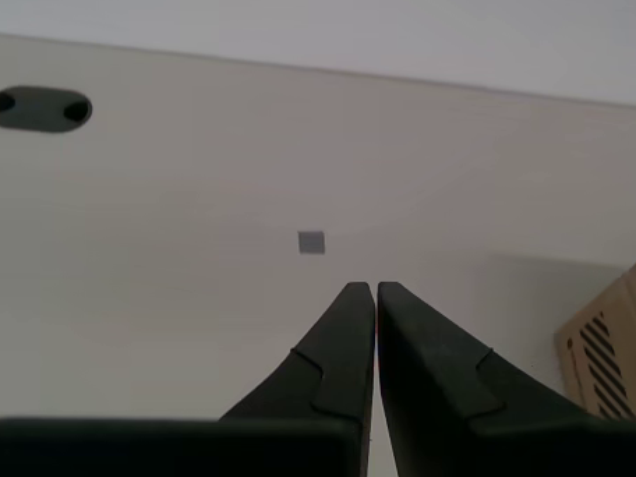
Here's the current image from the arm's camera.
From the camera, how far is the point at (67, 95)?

0.545 m

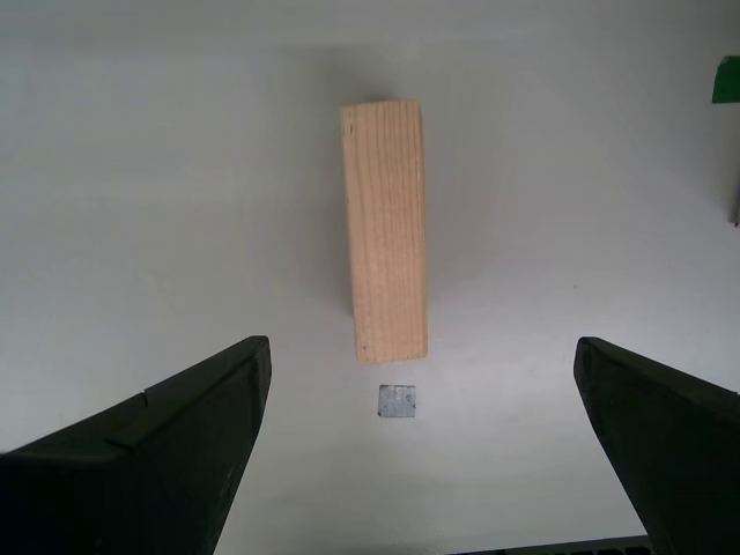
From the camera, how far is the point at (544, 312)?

0.292 m

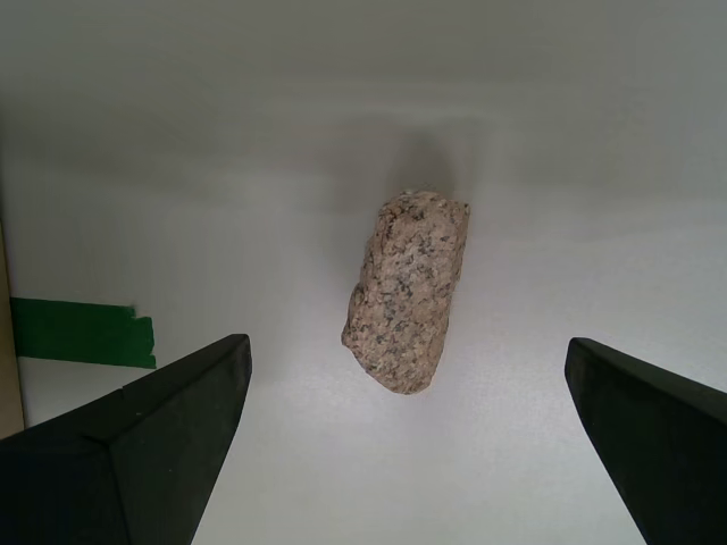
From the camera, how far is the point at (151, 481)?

0.068 m

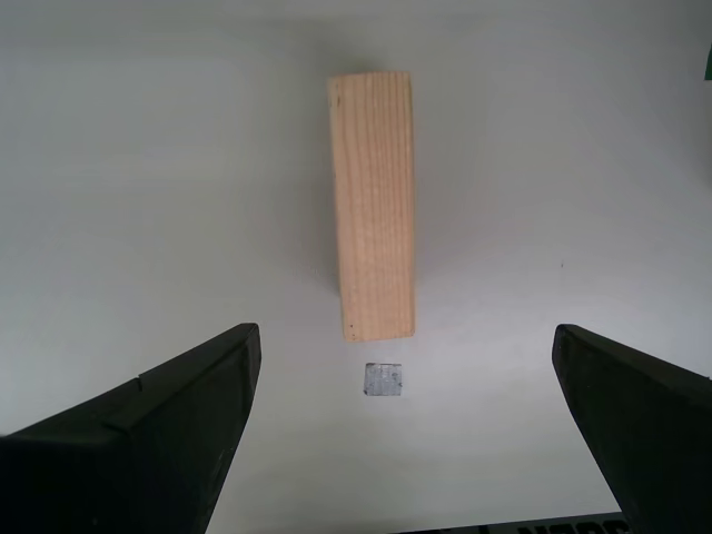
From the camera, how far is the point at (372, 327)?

0.214 m

